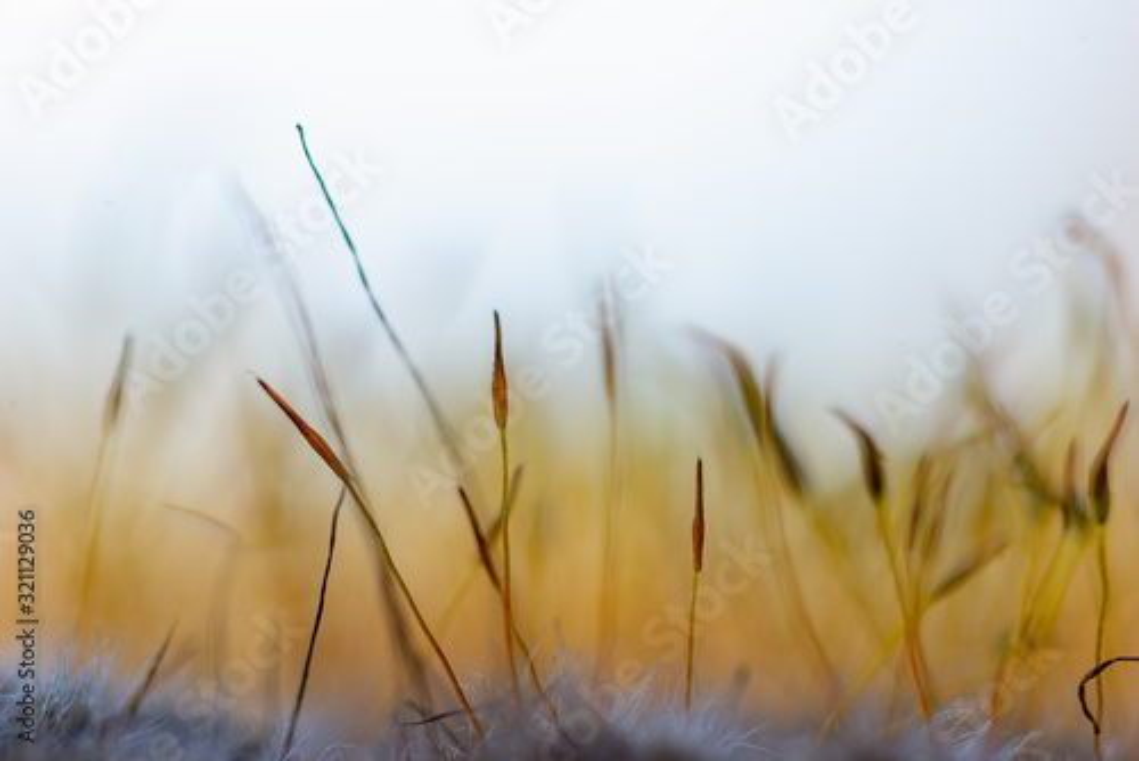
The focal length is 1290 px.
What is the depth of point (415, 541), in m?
0.051
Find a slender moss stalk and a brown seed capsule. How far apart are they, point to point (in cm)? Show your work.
Slender moss stalk: pixel (613, 481), depth ≈ 4.7 cm
Brown seed capsule: pixel (500, 381), depth ≈ 3.6 cm
Difference in the image plane ≈ 0.5 cm
Depth difference = 4.7 - 3.6 = 1.1 cm
Distance = √(difference in the image plane² + depth difference²) = √(0.5² + 1.1²) = 1.2 cm
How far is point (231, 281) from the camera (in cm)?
5.2
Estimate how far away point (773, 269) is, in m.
0.055
